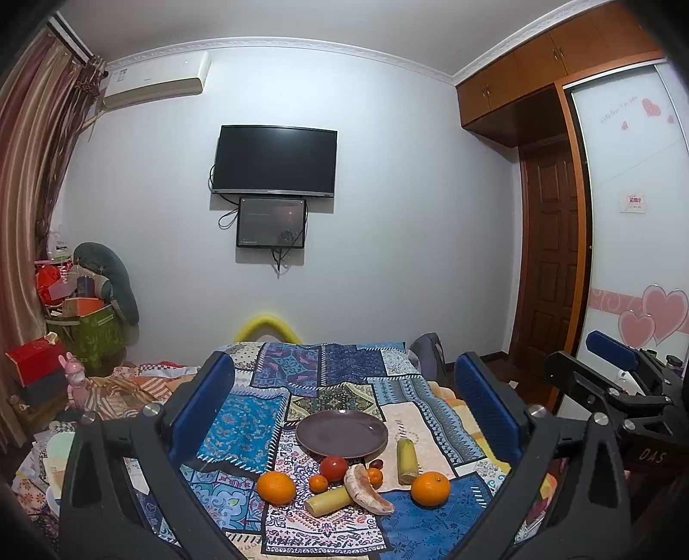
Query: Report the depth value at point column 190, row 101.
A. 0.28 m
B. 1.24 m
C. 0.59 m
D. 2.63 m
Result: B
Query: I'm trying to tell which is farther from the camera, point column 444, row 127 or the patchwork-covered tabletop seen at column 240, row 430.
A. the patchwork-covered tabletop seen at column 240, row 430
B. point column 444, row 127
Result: B
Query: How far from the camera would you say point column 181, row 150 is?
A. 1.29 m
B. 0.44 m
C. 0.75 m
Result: A
